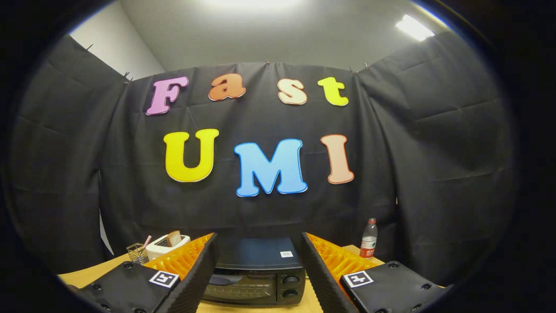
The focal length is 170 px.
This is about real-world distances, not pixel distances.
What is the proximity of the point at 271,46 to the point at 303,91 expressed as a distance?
5.282 feet

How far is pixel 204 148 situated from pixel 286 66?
2.944 feet

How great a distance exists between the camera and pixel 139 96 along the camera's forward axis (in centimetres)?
88.5

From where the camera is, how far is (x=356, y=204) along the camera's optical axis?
33.60 inches

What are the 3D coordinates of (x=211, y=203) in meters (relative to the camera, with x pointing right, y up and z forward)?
(-0.318, -0.255, 0.754)

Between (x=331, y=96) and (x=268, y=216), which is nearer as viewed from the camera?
(x=268, y=216)

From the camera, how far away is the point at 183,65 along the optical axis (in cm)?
212.7

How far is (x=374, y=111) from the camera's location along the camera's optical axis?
38.77 inches

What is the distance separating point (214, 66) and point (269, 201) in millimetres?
1112

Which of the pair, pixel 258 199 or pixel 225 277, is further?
pixel 258 199

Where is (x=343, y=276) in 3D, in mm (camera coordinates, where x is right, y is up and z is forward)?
(36, -69, 63)

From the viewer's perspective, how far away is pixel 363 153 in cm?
92.9

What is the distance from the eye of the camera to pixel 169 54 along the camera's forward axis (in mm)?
1869

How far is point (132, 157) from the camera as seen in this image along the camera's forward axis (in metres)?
0.757

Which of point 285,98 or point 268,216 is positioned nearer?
point 268,216

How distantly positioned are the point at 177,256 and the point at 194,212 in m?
0.761

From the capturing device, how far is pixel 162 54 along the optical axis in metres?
1.825
